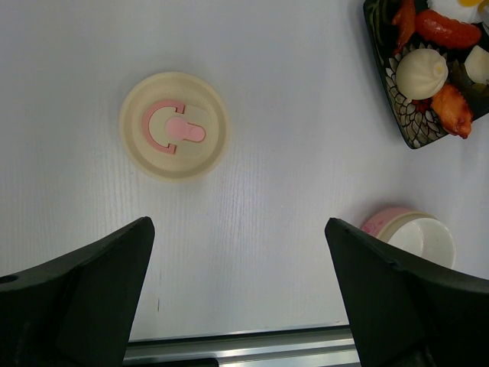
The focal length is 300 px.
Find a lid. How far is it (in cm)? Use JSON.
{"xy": [173, 120], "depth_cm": 30.9}
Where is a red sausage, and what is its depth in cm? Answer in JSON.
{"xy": [451, 34], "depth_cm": 35.1}
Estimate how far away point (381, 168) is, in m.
0.390
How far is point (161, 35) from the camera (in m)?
0.312
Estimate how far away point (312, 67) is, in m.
0.352
